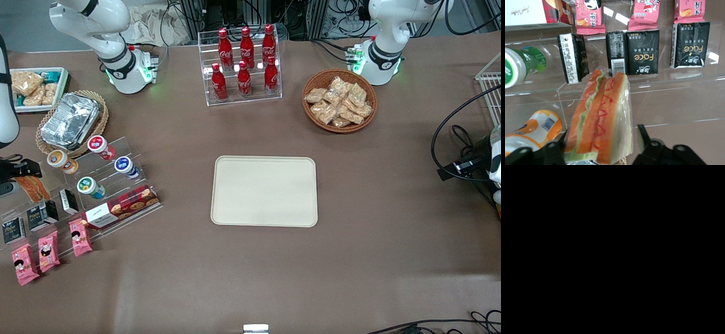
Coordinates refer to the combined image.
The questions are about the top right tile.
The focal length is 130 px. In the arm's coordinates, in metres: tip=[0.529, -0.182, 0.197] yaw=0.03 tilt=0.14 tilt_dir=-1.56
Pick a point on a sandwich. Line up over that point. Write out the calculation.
Sandwich: pixel (599, 118)
Where the gripper would land: (613, 83)
Error right in the picture ≈ -0.006 m
Error up in the picture ≈ 0.023 m (as if seen from straight overhead; perspective puts the point's pixel below the landing spot)
Picture right, in the arm's axes = (cos(yaw), sin(yaw)) = (cos(0.03), sin(0.03)) = (1.000, 0.030)
Picture up, in the arm's axes = (-sin(yaw), cos(yaw)) = (-0.030, 1.000)
Move = error right × picture right + error up × picture up = -0.006 × (1.000, 0.030) + 0.023 × (-0.030, 1.000) = (-0.007, 0.023) m
Goal = tip + move = (0.529, -0.182) + (-0.007, 0.023) = (0.522, -0.159) m
Distance to move = √((-0.007)² + 0.023²) = 0.024 m
Lined up before moving (within 0.02 m)? 0.024 ≥ 0.02, so no
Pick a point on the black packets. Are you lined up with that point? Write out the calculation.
Black packets: pixel (642, 51)
Where the gripper would land: (613, 83)
Error right in the picture ≈ 0.053 m
Error up in the picture ≈ 0.082 m
Picture right, in the arm's axes = (cos(yaw), sin(yaw)) = (cos(0.03), sin(0.03)) = (1.000, 0.030)
Picture up, in the arm's axes = (-sin(yaw), cos(yaw)) = (-0.030, 1.000)
Move = error right × picture right + error up × picture up = 0.053 × (1.000, 0.030) + 0.082 × (-0.030, 1.000) = (0.051, 0.084) m
Goal = tip + move = (0.529, -0.182) + (0.051, 0.084) = (0.580, -0.098) m
Distance to move = √(0.051² + 0.084²) = 0.098 m
Lined up (within 0.02 m)? 0.098 ≥ 0.02, so no
